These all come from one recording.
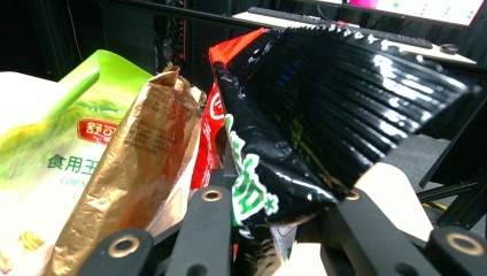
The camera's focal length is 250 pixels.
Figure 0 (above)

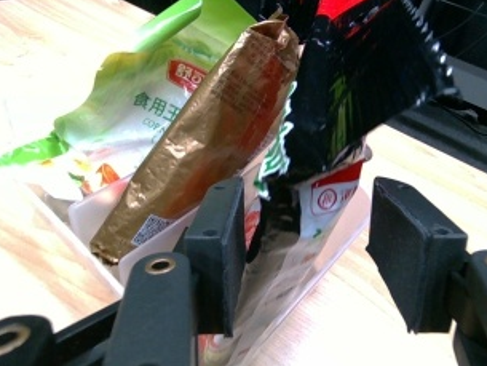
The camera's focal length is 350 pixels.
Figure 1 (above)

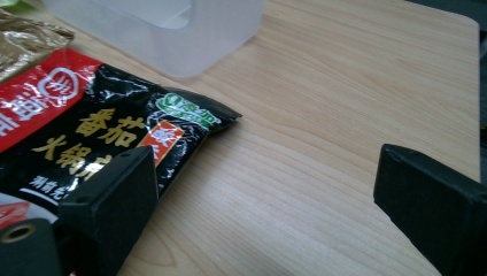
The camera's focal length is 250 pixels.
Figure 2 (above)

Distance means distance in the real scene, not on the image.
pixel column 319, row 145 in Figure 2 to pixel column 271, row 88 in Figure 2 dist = 2.9 inches
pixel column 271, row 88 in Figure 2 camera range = 9.1 inches
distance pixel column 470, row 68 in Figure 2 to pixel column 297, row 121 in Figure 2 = 9.0 inches
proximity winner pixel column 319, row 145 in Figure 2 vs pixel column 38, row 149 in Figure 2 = pixel column 38, row 149 in Figure 2
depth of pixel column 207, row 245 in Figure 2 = 5.4 inches
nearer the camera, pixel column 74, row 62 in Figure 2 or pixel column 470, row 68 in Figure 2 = pixel column 74, row 62 in Figure 2
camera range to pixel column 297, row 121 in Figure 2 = 8.1 inches
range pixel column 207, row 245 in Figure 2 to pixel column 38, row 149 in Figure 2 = 4.5 inches
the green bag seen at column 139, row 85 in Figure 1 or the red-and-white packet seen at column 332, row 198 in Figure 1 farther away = the green bag
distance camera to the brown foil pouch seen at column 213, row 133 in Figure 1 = 8.2 inches
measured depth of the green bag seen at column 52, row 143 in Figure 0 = 6.3 inches
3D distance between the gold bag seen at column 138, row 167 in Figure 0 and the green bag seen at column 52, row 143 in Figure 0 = 2.3 inches
